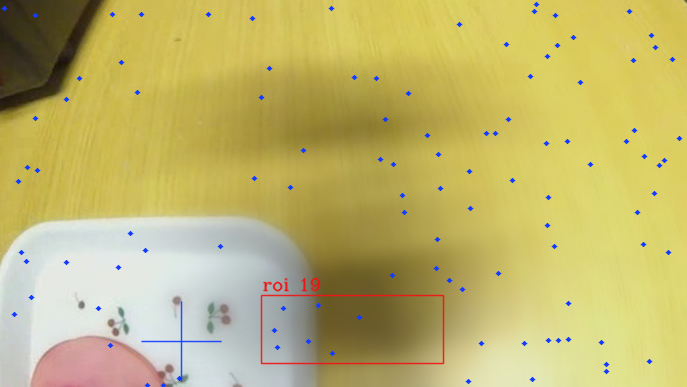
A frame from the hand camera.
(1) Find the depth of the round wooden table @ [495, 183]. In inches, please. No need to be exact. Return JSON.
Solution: {"answer_in": 7}
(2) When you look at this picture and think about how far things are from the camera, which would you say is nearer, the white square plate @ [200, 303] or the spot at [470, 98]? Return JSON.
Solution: {"answer": "white square plate @ [200, 303]"}
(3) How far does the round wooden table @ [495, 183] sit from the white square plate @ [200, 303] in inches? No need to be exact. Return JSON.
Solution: {"answer_in": 6}
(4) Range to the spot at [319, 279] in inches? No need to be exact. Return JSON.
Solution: {"answer_in": 7}
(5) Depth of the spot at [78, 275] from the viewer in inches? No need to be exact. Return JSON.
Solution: {"answer_in": 7}
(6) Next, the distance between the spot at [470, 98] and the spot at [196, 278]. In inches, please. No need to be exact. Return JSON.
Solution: {"answer_in": 6}
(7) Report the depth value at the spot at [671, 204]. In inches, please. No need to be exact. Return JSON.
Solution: {"answer_in": 7}
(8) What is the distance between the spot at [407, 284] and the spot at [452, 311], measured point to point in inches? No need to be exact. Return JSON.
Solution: {"answer_in": 1}
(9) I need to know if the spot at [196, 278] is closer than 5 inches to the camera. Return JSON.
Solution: {"answer": false}
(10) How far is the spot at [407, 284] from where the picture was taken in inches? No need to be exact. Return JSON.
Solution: {"answer_in": 7}
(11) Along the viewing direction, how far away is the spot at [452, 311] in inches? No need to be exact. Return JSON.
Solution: {"answer_in": 6}
